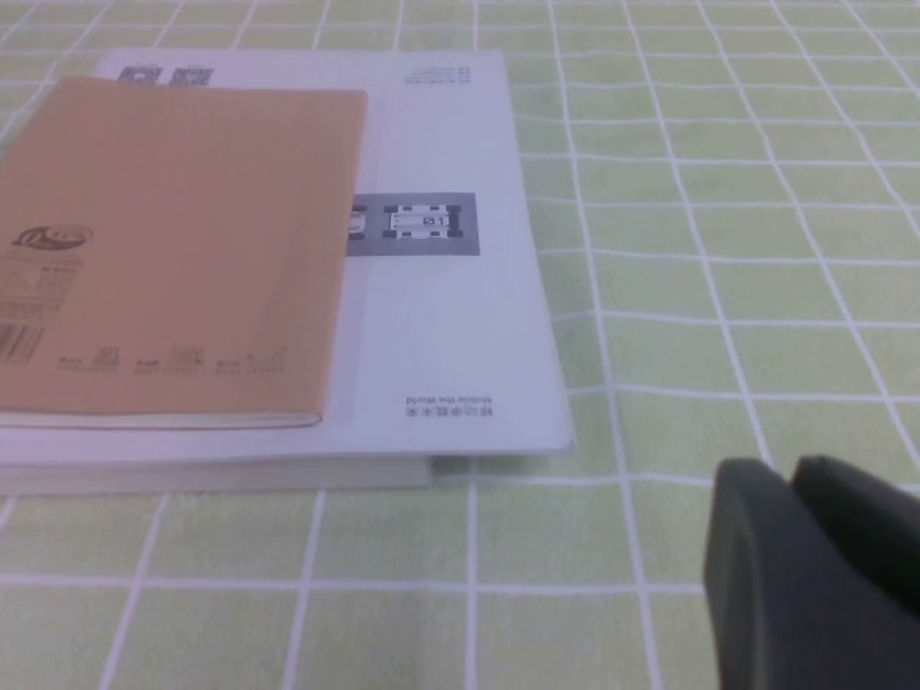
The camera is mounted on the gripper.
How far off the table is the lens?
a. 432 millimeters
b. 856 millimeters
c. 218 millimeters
c
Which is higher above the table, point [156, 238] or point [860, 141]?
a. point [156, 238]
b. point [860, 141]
a
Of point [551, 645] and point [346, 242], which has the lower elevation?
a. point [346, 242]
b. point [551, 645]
b
